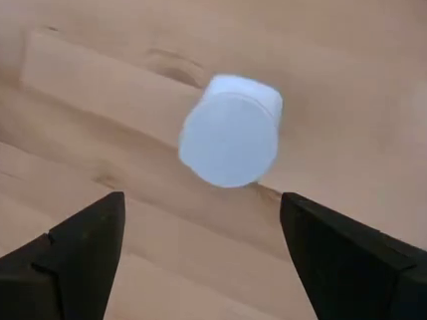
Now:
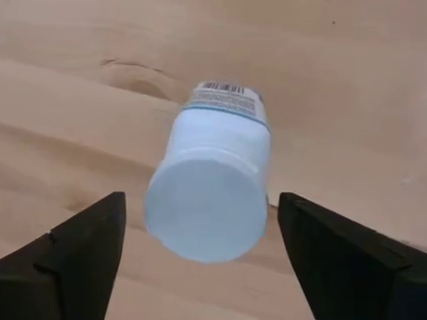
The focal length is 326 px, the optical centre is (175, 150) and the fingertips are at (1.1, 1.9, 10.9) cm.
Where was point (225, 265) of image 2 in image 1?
[229, 244]
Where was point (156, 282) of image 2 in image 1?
[162, 261]
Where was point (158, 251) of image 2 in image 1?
[168, 225]
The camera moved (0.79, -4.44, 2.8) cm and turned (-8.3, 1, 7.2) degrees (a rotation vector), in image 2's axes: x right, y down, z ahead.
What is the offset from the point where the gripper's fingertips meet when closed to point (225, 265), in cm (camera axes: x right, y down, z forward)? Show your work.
Match in image 1: (229, 244)
Lens distortion: small
Corrected for the turn = (229, 244) rotated by (8.3, -1, -7.2) degrees = (230, 188)
Shift in y = 188 − 265 = -77 px
Pixels from centre = 188 − 150 = 38 px
Depth = (focal length × move down − pixels from centre × move ahead) / shift = (326 × (-4.44) − 38 × 2.8) / (-77) = (-1447.44 − 106.4) / (-77) = -1553.84 / (-77) = 20.2 cm
Right of the camera = (x − centre x) × depth / focal length = (225 − 175) × 20.2 / 326 = 3.1 cm
Down from the camera = (y − centre y) × depth / focal length = (265 − 150) × 20.2 / 326 = 7.1 cm
Offset = (right, down, depth) − fingertips = (3.1, 7.1, 20.2) − (1.1, 1.9, 10.9) = (2.0, 5.2, 9.3) cm
Between the fingers? no
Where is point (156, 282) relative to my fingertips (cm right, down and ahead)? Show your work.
Match in image 1: (162, 261)
Lens distortion: small
Corrected for the turn = (162, 261) rotated by (8.3, -1, -7.2) degrees = (168, 212)
Shift in y = 212 − 282 = -70 px
Pixels from centre = 212 − 150 = 62 px
Depth = (focal length × move down − pixels from centre × move ahead) / shift = (326 × (-4.44) − 62 × 2.8) / (-70) = (-1447.44 − 173.6) / (-70) = -1621.04 / (-70) = 23.2 cm
Right of the camera = (x − centre x) × depth / focal length = (156 − 175) × 23.2 / 326 = -1.4 cm
Down from the camera = (y − centre y) × depth / focal length = (282 − 150) × 23.2 / 326 = 9.4 cm
Offset = (right, down, depth) − fingertips = (-1.4, 9.4, 23.2) − (1.1, 1.9, 10.9) = (-2.5, 7.5, 12.3) cm
Between the fingers? no
